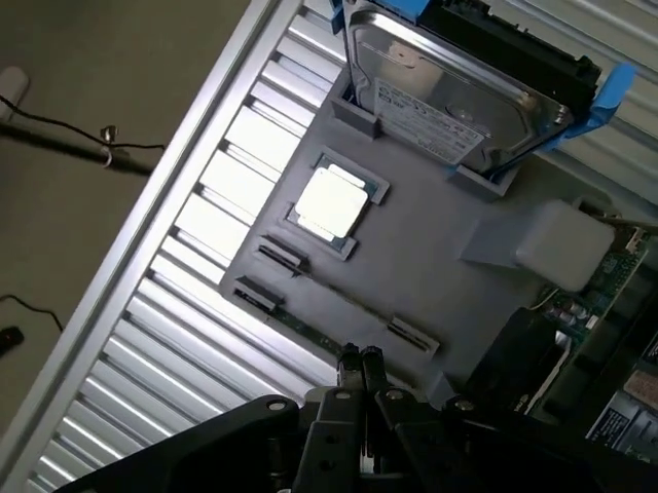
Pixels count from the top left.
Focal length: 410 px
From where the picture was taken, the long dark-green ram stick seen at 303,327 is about 29.5 cm away.
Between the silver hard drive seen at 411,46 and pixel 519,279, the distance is 19.2 cm.
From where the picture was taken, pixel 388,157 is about 29.4 cm away.
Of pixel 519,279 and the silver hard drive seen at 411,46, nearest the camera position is the silver hard drive seen at 411,46.
